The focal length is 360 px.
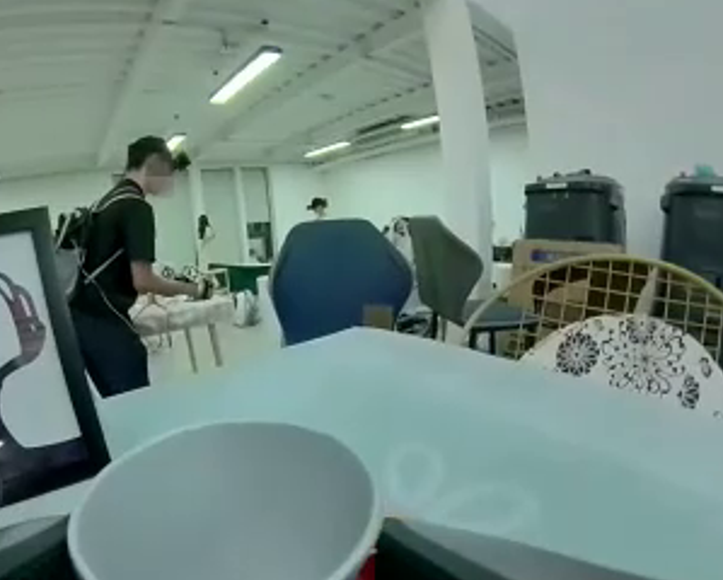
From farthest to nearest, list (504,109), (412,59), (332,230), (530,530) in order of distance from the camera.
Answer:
(504,109) > (412,59) > (332,230) > (530,530)

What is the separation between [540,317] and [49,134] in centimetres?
524.6

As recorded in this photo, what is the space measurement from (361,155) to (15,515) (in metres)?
5.645

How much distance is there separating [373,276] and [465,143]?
64.89 inches

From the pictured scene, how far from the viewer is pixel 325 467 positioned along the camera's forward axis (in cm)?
9.0

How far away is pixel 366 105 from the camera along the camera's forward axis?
16.239 ft

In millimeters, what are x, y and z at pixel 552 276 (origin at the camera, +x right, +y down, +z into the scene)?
(801, -68, 1574)

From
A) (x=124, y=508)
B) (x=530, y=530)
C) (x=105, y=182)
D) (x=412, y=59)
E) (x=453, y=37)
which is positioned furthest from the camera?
(x=105, y=182)

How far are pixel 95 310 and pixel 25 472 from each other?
121.7cm

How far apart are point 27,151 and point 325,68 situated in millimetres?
4026

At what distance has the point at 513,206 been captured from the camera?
193.80 inches

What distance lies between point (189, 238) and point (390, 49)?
3283 mm

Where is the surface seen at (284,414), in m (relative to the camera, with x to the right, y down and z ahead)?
(-0.059, 0.101, 0.282)

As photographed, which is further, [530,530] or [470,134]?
[470,134]

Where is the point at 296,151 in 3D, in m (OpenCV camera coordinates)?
(-0.845, -1.999, 5.140)

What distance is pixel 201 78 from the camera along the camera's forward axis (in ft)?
11.091

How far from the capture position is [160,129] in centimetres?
422.6

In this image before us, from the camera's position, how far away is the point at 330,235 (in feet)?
3.706

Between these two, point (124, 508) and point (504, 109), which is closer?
point (124, 508)

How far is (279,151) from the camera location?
5.016 metres

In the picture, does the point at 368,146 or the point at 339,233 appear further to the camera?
the point at 368,146

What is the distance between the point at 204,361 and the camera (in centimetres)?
278.9

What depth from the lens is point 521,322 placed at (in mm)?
1556
